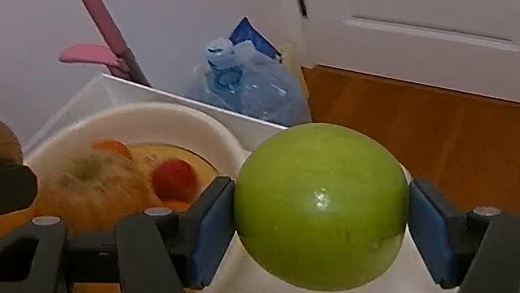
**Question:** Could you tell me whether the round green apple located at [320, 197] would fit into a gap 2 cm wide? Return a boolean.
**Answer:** false

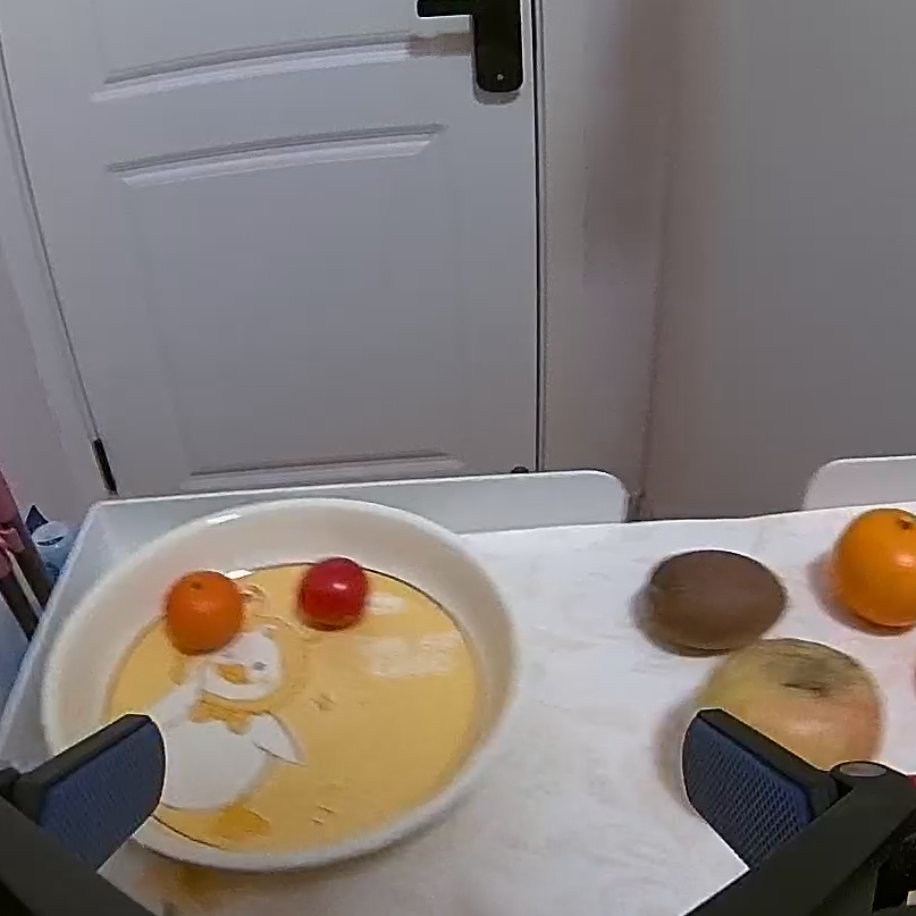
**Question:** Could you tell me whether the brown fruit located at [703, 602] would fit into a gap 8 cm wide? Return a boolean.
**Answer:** true

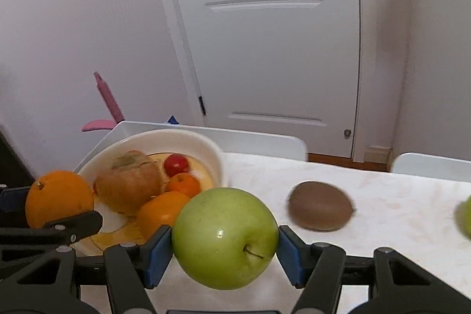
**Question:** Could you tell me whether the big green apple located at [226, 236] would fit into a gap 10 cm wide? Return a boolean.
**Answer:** true

